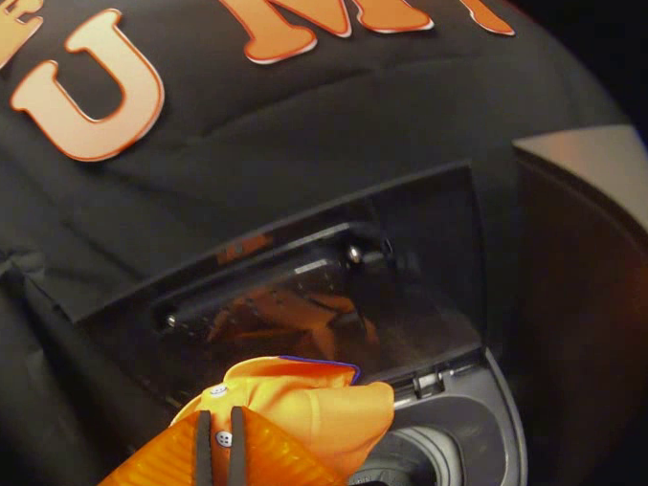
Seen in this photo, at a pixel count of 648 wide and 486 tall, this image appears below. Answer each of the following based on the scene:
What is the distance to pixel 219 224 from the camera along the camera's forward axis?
508 mm

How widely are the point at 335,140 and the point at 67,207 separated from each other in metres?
0.507

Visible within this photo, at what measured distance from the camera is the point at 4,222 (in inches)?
14.50

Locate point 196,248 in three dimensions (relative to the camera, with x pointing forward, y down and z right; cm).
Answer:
(52.3, 0.8, -22.8)

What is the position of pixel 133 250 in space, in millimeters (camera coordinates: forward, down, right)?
(504, 8, -356)

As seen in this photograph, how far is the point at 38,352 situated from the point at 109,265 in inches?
10.10

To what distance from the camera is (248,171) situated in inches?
18.55

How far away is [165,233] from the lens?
1.638 feet

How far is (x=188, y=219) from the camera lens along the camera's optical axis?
0.494 meters

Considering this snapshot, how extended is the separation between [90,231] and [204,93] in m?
0.370

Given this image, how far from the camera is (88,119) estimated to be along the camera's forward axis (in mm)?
364

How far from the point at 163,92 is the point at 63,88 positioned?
0.192 metres

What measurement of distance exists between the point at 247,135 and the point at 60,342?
21.19 inches

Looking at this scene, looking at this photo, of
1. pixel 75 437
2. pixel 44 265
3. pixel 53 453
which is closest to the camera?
pixel 53 453

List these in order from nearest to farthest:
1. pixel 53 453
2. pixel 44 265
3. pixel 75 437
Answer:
pixel 53 453, pixel 75 437, pixel 44 265

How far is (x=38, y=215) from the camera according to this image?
41.4 cm

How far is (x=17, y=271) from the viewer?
1.225 ft

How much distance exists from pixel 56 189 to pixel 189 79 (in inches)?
13.59

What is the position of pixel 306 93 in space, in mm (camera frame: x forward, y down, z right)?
(425, -264, -5)

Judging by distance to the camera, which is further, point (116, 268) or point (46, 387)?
point (116, 268)

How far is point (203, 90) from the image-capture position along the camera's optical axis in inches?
15.48

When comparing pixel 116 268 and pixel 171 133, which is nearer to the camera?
pixel 171 133

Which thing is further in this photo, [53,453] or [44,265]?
[44,265]
